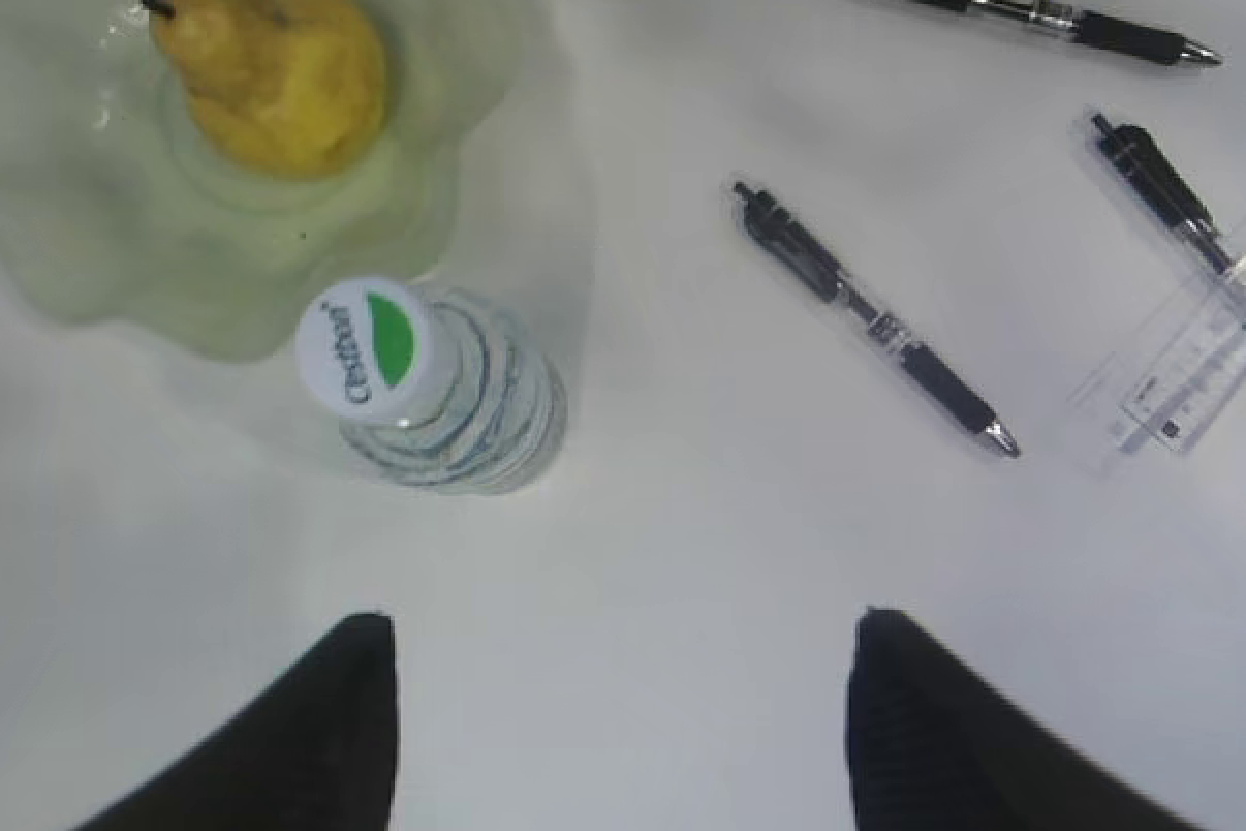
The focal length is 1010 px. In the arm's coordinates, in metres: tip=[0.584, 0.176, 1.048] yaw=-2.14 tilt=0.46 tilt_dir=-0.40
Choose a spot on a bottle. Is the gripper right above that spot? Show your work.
Bottle: at (434, 387)
Going straight down, the gripper lands at: (671, 561)
Offset right in the image ≈ -0.051 m
Offset up in the image ≈ 0.048 m
Image right, in the arm's axes = (cos(yaw), sin(yaw)) = (cos(-2.14), sin(-2.14)) = (-0.539, -0.842)
Image up, in the arm's axes = (-sin(yaw), cos(yaw)) = (0.842, -0.539)
Move = offset right * image right + offset up * image up = -0.051 * (-0.539, -0.842) + 0.048 * (0.842, -0.539) = (0.068, 0.017) m
Target = tip + move = (0.584, 0.176) + (0.068, 0.017) = (0.652, 0.193) m
Distance to move = sqrt(0.068^2 + 0.017^2) = 0.070 m
Lined up (within 0.02 m)? 0.070 >= 0.02, so no
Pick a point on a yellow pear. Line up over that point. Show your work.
Yellow pear: at (279, 63)
Going straight down, the gripper lands at: (671, 561)
Offset right in the image ≈ -0.133 m
Offset up in the image ≈ 0.170 m
Image right, in the arm's axes = (cos(yaw), sin(yaw)) = (cos(-2.14), sin(-2.14)) = (-0.539, -0.842)
Image up, in the arm's axes = (-sin(yaw), cos(yaw)) = (0.842, -0.539)
Move = offset right * image right + offset up * image up = -0.133 * (-0.539, -0.842) + 0.170 * (0.842, -0.539) = (0.215, 0.020) m
Target = tip + move = (0.584, 0.176) + (0.215, 0.020) = (0.799, 0.196) m
Distance to move = sqrt(0.215^2 + 0.020^2) = 0.216 m
Lined up before the move (within 0.02 m)? 0.216 >= 0.02, so no
